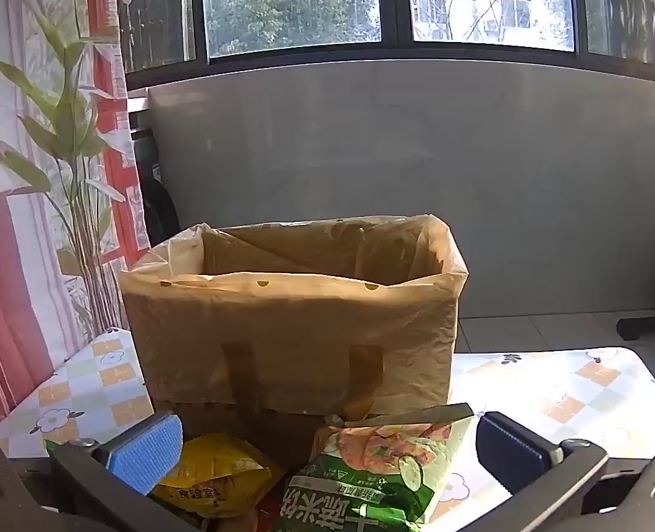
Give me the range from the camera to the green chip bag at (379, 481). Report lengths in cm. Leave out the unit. 28.0
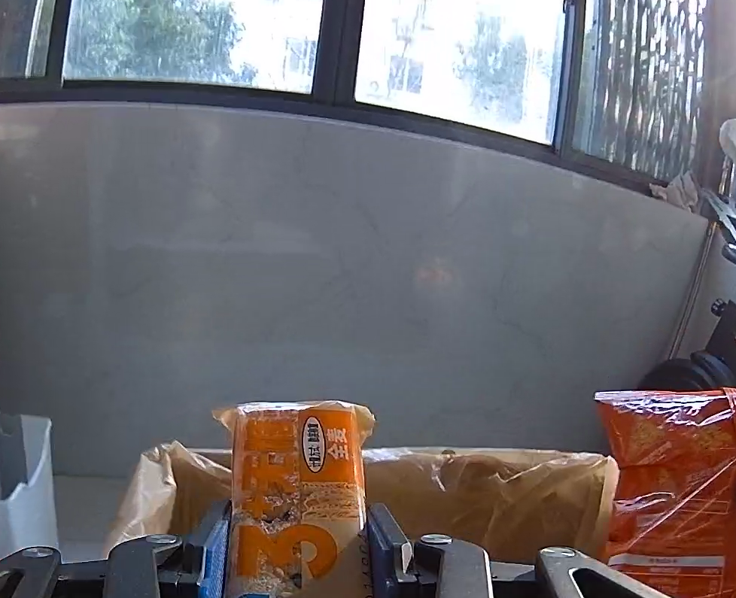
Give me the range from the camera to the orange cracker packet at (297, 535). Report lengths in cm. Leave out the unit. 12.4
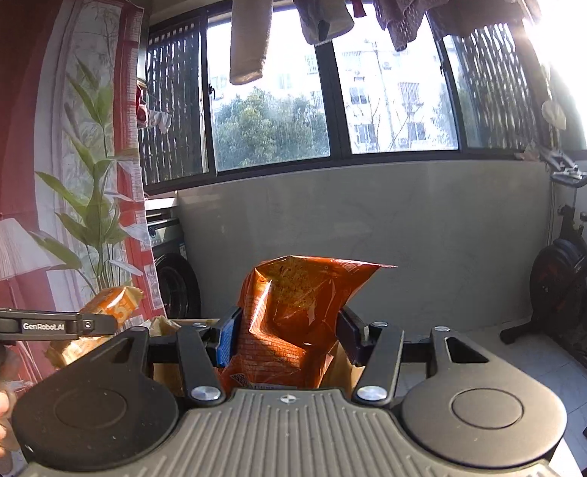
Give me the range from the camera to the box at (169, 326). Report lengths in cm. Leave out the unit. 37.2
